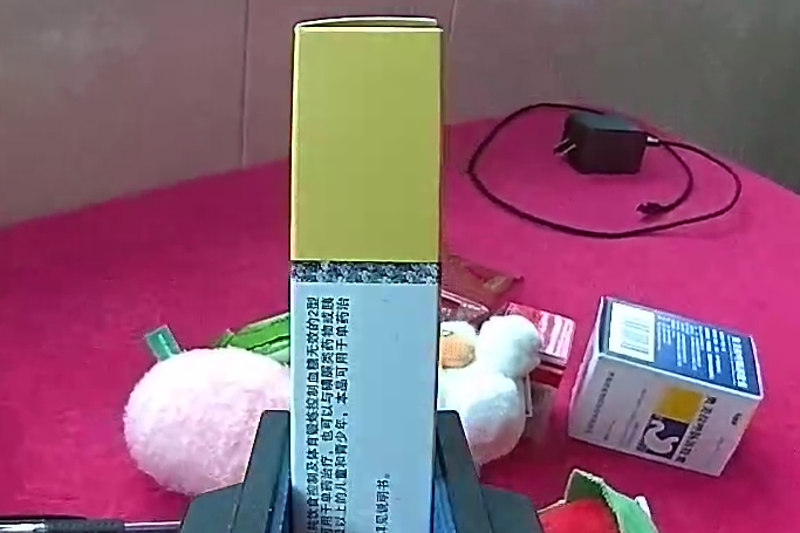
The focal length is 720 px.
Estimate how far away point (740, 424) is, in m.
0.285
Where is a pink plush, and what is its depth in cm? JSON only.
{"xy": [190, 416], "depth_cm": 25.0}
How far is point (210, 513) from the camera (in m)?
0.093
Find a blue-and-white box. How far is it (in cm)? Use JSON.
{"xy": [665, 389], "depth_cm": 29.2}
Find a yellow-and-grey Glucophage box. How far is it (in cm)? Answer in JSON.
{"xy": [366, 77], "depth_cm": 9.7}
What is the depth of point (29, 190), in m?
0.434
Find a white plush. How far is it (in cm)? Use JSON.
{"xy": [483, 389], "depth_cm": 26.3}
